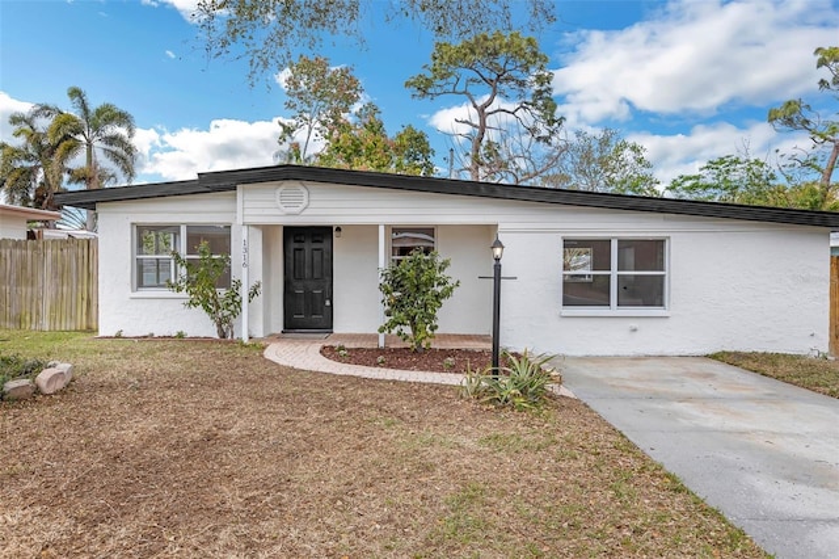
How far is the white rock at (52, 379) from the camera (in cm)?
532.0
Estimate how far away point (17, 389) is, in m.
5.078
